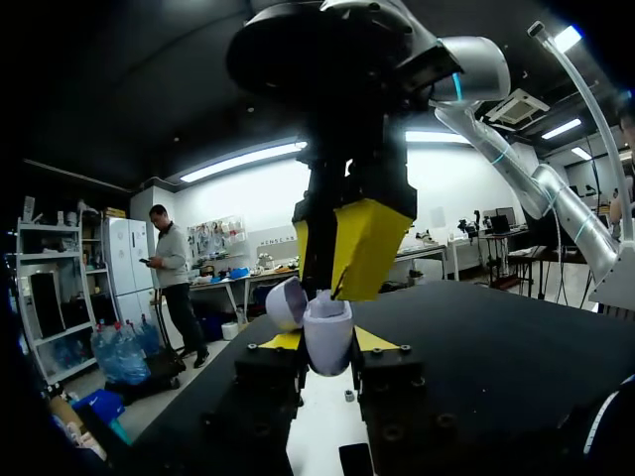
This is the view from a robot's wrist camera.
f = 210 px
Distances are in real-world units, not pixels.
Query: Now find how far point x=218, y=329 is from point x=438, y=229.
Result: ~3.23 meters
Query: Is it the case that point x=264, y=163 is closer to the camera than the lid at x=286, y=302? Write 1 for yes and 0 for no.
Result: 0
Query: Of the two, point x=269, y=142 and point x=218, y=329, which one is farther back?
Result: point x=269, y=142
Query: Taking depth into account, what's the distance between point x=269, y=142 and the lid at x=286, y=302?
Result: ~3.23 meters
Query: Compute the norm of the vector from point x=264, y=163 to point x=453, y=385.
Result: ~3.63 meters
